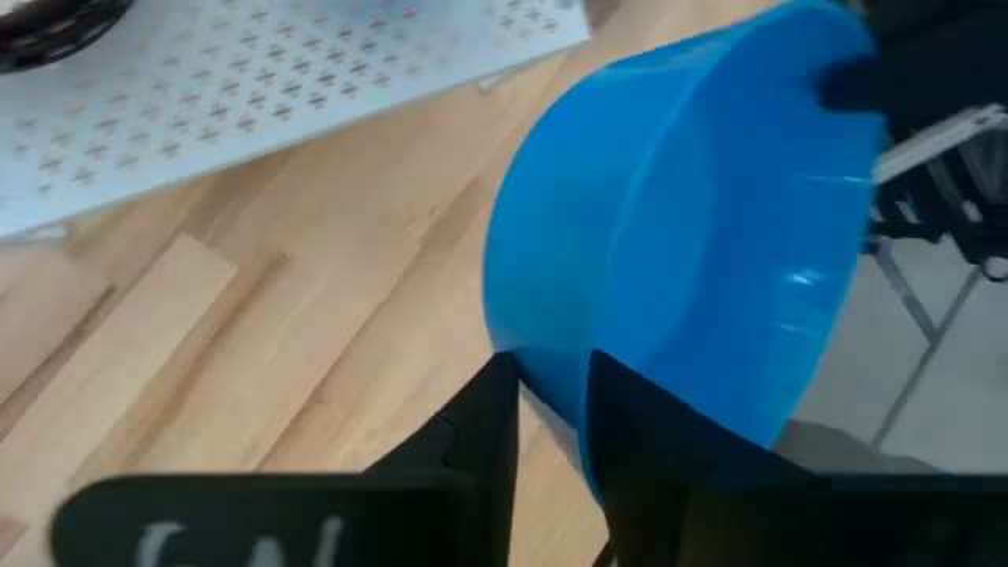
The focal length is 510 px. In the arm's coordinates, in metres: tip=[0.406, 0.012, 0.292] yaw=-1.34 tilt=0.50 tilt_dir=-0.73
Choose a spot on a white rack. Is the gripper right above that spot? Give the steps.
White rack: at (218, 79)
Where the gripper would land: (360, 289)
Error right in the image ≈ -0.077 m
Error up in the image ≈ 0.101 m
Image right, in the arm's axes = (cos(yaw), sin(yaw)) = (cos(-1.34), sin(-1.34)) = (0.229, -0.973)
Image up, in the arm's axes = (-sin(yaw), cos(yaw)) = (0.973, 0.229)
Move = error right × image right + error up × image up = -0.077 × (0.229, -0.973) + 0.101 × (0.973, 0.229) = (0.081, 0.098) m
New position = tip + move = (0.406, 0.012) + (0.081, 0.098) = (0.487, 0.110) m
Length of the move = √(0.081² + 0.098²) = 0.127 m
Lined up (within 0.02 m)? 0.127 ≥ 0.02, so no
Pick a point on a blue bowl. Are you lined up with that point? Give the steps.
Blue bowl: at (684, 199)
Where the gripper would land: (360, 289)
Error right in the image ≈ 0.056 m
Error up in the image ≈ 0.042 m
Image right, in the arm's axes = (cos(yaw), sin(yaw)) = (cos(-1.34), sin(-1.34)) = (0.229, -0.973)
Image up, in the arm's axes = (-sin(yaw), cos(yaw)) = (0.973, 0.229)
Move = error right × image right + error up × image up = 0.056 × (0.229, -0.973) + 0.042 × (0.973, 0.229) = (0.054, -0.045) m
New position = tip + move = (0.406, 0.012) + (0.054, -0.045) = (0.460, -0.033) m
Length of the move = √(0.054² + (-0.045)²) = 0.070 m
Lined up (within 0.02 m)? 0.070 ≥ 0.02, so no
